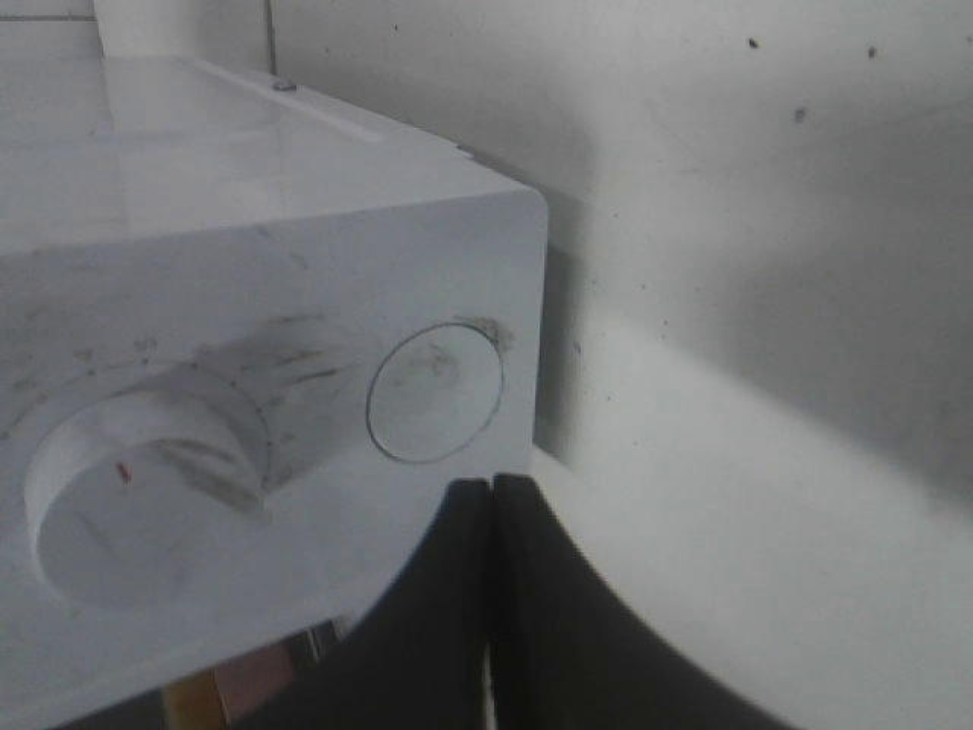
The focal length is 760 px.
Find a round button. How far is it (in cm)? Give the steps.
Pixel: (437, 388)
Edges: (380, 447), (489, 339)
Size in pixels = sqrt((489 - 380)**2 + (447 - 339)**2) = 153 px
Real size ~ 3.5 cm
Distance = focal length * real size / size in pixels = 760 * 3.5 / 153 = 17.4 cm
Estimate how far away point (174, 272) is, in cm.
13.2
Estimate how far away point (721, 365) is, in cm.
15.9
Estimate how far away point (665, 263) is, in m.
0.167
